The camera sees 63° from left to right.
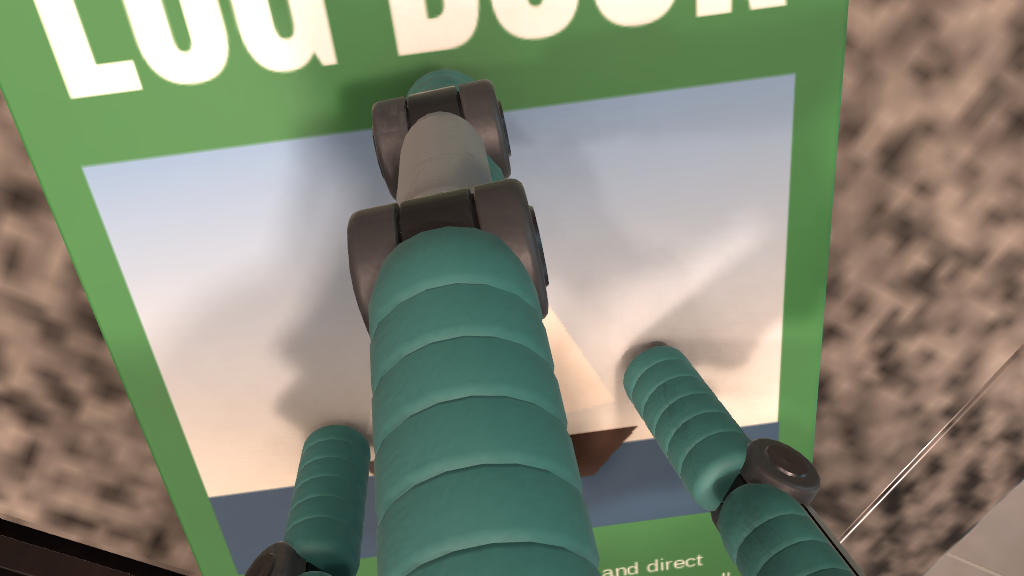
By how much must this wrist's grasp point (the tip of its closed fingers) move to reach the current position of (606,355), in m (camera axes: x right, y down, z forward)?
(0.024, 0.003, 0.015)

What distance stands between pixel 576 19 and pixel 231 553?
0.510 ft

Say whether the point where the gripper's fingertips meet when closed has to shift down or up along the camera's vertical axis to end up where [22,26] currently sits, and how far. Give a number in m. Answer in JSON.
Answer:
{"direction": "up", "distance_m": 0.060}

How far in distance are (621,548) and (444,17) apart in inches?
5.63

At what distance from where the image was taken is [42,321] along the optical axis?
0.672ft

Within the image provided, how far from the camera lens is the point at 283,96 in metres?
0.158

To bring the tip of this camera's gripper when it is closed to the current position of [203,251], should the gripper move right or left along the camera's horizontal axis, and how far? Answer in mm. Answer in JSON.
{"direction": "left", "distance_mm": 61}

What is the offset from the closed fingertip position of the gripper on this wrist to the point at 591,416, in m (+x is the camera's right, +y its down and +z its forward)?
(0.022, 0.018, 0.023)

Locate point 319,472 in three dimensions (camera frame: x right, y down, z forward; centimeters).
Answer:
(-4.1, 4.0, 17.9)

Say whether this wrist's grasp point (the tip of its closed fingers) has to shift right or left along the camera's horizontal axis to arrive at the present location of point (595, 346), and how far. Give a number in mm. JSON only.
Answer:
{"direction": "right", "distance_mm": 22}

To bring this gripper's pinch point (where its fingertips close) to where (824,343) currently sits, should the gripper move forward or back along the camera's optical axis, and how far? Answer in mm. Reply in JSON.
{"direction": "forward", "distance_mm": 48}

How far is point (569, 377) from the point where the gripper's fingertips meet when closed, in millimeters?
25

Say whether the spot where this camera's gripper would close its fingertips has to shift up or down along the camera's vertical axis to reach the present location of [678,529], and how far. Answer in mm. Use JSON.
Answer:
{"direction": "down", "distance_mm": 51}

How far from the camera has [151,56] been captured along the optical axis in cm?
15.3

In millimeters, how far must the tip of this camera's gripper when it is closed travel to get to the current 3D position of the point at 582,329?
22

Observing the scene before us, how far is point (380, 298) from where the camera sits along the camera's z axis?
73mm

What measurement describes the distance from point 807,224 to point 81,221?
0.494ft

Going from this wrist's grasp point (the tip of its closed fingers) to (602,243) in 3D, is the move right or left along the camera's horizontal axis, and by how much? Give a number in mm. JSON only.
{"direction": "right", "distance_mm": 22}

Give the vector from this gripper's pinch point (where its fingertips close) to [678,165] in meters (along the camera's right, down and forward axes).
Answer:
(0.037, -0.038, -0.006)

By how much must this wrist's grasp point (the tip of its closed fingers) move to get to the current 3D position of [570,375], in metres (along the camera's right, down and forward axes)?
(0.016, 0.007, 0.017)
